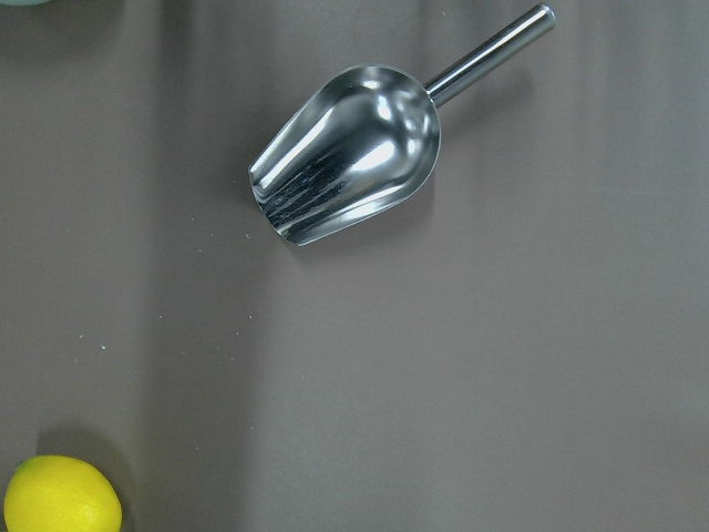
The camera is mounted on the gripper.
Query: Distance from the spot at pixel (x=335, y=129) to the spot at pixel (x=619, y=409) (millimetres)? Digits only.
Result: 303
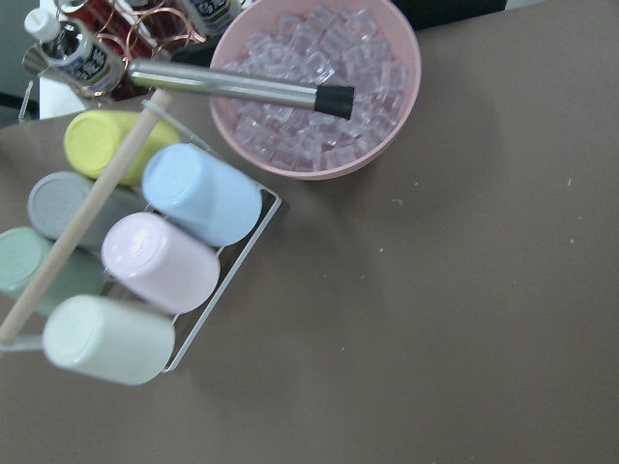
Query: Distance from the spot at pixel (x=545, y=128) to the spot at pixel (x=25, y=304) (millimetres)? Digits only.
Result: 495
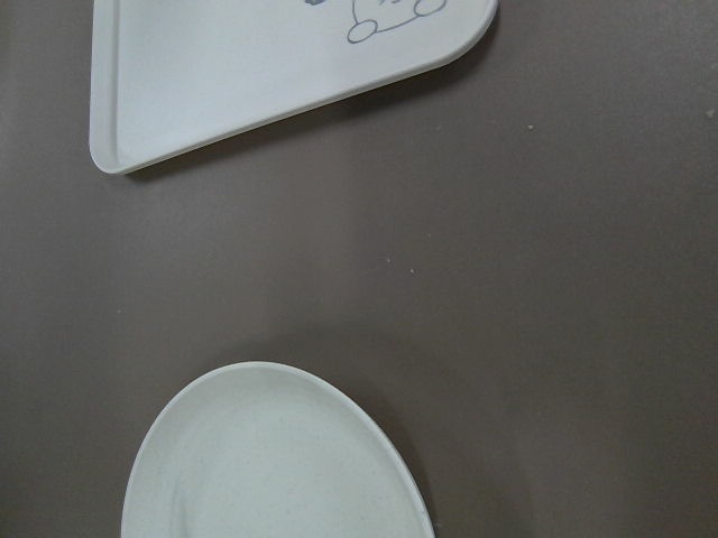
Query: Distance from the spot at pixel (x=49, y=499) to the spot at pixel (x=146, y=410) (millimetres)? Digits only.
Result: 121
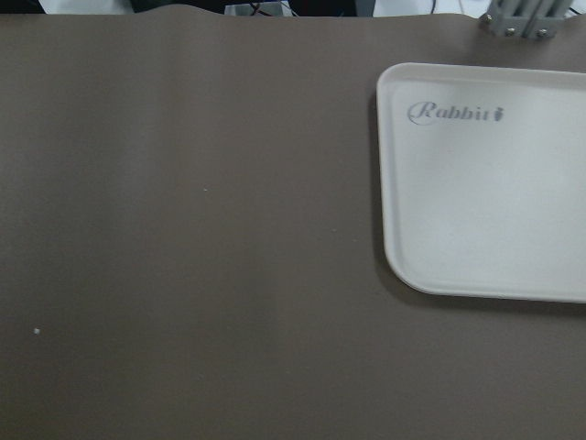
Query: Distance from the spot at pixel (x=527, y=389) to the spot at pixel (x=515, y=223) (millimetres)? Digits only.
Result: 126
